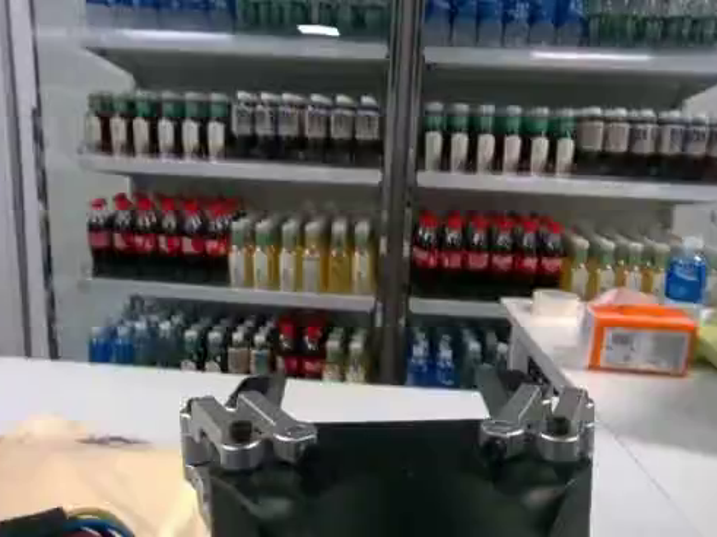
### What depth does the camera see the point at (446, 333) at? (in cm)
153.5 centimeters

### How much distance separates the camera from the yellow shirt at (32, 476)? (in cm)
42.3 centimeters

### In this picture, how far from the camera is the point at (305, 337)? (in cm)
142.9 centimeters

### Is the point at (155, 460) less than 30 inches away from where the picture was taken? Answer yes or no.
yes

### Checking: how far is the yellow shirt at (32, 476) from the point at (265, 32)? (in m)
1.336 meters

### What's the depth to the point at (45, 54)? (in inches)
51.4 inches

